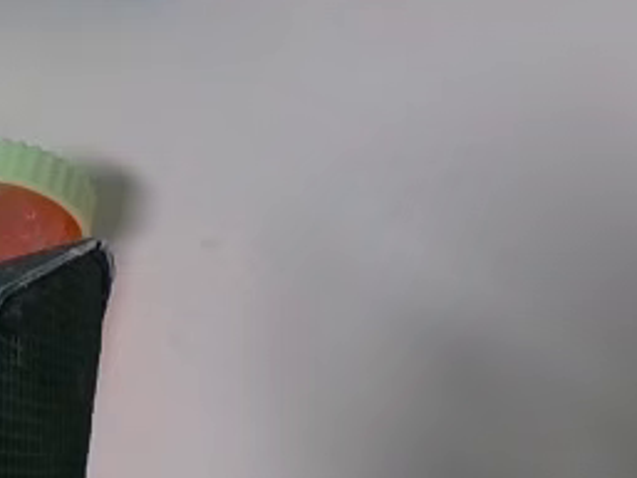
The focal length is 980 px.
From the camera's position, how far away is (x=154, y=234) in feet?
0.768

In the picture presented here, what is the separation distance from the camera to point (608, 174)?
233 millimetres

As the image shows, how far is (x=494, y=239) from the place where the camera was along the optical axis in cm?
22.5

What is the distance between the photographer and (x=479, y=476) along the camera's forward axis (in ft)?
0.636

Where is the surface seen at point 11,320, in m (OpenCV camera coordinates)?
(-0.024, 0.006, 0.077)

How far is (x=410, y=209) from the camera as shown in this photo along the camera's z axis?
0.232 m

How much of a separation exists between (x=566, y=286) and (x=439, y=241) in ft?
0.099

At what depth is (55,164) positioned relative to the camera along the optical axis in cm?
21.9

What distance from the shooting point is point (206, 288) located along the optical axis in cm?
22.4

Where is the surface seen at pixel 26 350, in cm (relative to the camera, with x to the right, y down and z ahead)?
(-2.3, 0.9, 7.9)

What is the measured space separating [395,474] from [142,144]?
0.107 metres

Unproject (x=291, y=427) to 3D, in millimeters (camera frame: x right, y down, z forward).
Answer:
(-5, 39, 203)

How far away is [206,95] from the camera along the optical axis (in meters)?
0.258

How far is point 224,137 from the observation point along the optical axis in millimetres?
250
